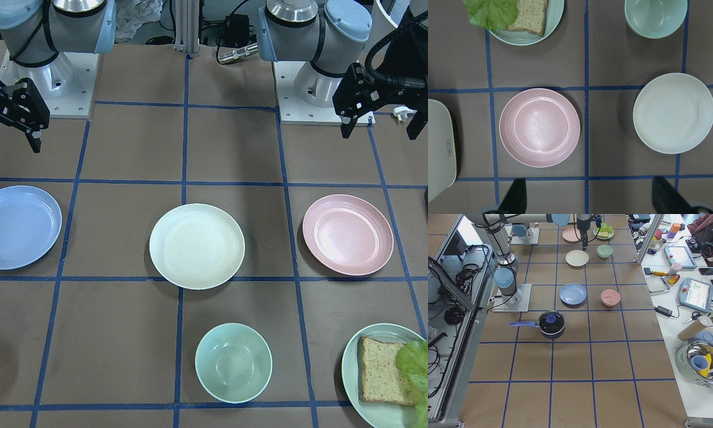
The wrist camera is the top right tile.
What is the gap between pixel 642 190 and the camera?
0.561 meters

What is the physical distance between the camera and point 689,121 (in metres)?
0.528

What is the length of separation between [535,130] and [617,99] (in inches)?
8.90

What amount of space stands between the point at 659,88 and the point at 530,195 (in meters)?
0.444

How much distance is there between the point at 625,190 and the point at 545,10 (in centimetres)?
50.8

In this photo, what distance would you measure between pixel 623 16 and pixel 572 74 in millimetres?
188

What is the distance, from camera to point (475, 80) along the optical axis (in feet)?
1.722

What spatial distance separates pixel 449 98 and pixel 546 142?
0.275 m

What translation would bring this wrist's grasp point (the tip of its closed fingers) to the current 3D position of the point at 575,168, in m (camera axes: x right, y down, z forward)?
(-0.002, 0.108, 0.395)

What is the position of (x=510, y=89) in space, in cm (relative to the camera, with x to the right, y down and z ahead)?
(-16.0, -4.4, 52.8)

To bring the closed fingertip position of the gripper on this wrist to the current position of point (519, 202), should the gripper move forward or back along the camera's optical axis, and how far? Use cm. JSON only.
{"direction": "back", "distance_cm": 3.1}

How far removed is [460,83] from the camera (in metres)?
0.526

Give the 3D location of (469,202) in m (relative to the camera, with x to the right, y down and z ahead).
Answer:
(-0.286, 0.265, 0.568)

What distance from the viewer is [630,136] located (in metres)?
0.541

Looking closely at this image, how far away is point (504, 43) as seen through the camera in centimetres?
51.2

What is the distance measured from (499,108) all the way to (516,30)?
202mm

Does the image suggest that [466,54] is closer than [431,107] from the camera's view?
No

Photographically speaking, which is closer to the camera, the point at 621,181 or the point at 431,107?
the point at 431,107

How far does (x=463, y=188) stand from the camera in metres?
0.563

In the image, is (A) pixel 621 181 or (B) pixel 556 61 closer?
(B) pixel 556 61

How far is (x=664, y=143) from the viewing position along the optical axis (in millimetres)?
533

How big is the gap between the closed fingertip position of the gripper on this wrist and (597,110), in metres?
0.380

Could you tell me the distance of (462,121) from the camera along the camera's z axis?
53.9 cm

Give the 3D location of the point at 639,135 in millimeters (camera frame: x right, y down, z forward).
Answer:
(167, 71, 514)

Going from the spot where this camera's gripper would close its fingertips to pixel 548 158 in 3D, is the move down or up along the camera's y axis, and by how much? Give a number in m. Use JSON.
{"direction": "down", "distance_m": 0.079}
